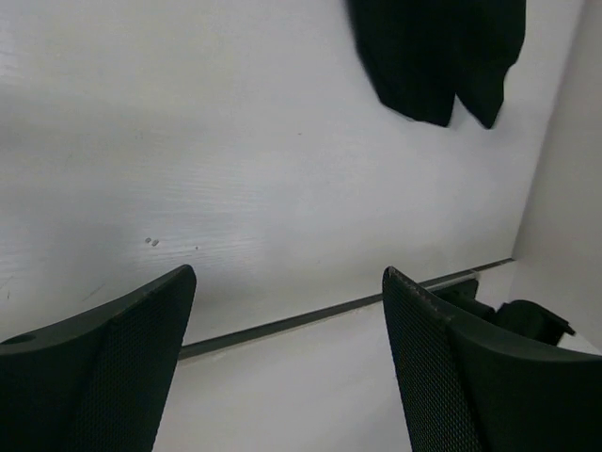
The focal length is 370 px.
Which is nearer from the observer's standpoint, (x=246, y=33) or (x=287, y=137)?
(x=246, y=33)

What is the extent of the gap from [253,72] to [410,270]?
31.9 centimetres

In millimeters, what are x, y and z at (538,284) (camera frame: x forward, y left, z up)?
(721, -468, -109)

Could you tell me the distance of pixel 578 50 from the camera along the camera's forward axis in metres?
0.650

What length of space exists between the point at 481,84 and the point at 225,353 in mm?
381

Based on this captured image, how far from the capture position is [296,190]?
30.5cm

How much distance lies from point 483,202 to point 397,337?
0.513 m

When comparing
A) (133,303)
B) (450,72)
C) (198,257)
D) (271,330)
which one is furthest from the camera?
(450,72)

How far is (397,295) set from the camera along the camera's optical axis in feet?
0.404

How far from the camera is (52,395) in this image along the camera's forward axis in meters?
0.065

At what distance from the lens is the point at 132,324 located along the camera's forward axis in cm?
9.4

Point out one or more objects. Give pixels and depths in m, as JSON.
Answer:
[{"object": "clothing", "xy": [437, 47], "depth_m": 0.347}]

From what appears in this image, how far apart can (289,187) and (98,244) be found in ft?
0.473

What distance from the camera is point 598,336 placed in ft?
2.146

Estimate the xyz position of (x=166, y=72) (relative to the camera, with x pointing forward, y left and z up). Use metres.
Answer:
(0.213, 0.078, 0.091)

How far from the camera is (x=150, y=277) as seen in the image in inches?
9.47

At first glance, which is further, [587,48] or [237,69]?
[587,48]

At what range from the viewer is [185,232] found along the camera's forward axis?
24.8 cm
